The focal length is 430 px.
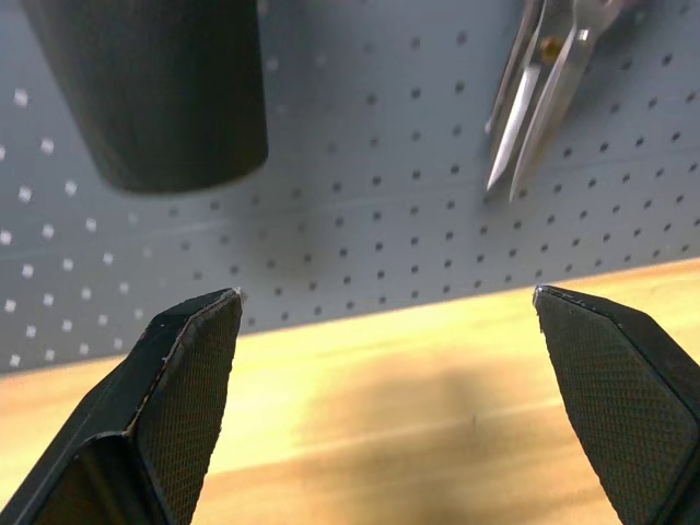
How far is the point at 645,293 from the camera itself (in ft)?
1.064

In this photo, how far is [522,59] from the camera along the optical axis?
0.202 m

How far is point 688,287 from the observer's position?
0.327 m

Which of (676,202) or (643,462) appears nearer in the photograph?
(643,462)

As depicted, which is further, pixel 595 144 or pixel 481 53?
pixel 595 144

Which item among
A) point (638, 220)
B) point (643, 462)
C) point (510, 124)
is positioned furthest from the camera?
point (638, 220)

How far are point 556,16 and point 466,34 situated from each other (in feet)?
0.148

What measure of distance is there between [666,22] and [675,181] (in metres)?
0.111

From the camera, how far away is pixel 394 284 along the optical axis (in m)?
0.315

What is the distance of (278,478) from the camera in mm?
242

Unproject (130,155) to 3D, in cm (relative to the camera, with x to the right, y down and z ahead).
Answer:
(-7.3, -3.7, 14.6)

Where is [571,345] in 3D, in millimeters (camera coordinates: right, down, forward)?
(48, 17, 90)

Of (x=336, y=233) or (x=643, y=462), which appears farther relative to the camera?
(x=336, y=233)

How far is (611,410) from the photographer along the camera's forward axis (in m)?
0.075

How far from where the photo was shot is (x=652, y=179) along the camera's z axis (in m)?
0.286

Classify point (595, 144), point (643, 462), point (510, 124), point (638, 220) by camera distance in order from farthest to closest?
point (638, 220), point (595, 144), point (510, 124), point (643, 462)

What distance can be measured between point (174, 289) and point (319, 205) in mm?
119

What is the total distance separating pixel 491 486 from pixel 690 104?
0.834 ft

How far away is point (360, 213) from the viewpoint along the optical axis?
0.275 meters

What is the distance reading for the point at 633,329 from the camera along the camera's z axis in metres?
0.073

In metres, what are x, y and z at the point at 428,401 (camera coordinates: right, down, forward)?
(0.052, 0.087, 0.271)

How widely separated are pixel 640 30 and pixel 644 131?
0.209 feet

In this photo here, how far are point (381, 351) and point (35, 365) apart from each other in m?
0.259
